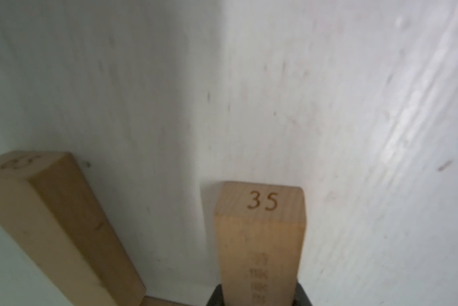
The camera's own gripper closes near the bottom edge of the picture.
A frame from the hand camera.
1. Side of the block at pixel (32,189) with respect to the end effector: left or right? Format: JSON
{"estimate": "left"}
